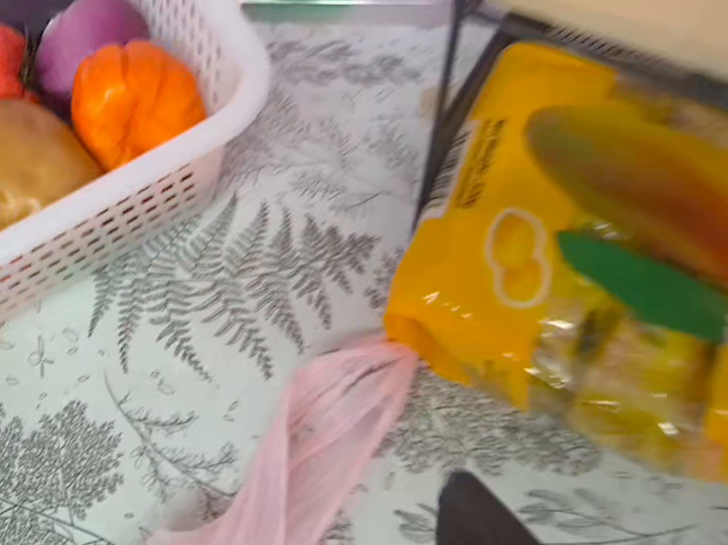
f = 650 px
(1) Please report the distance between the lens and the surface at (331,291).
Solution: 346 millimetres
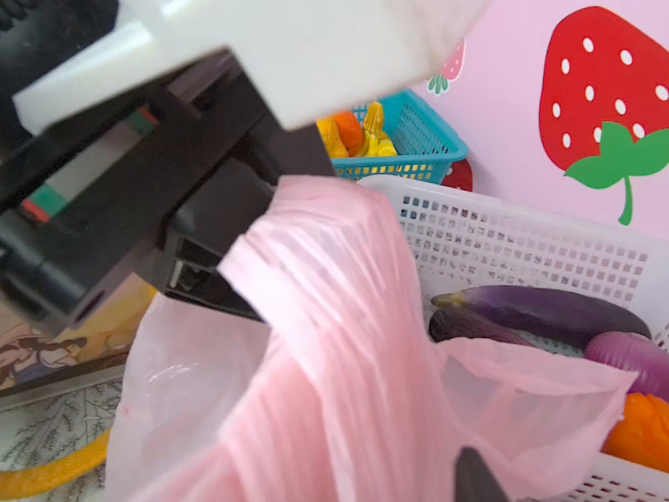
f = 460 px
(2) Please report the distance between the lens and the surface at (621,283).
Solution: 446 millimetres
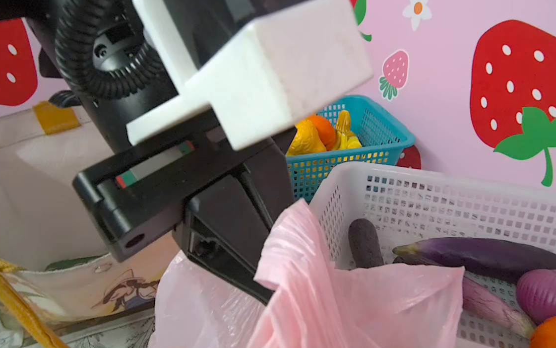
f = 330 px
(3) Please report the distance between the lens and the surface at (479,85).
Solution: 523 millimetres
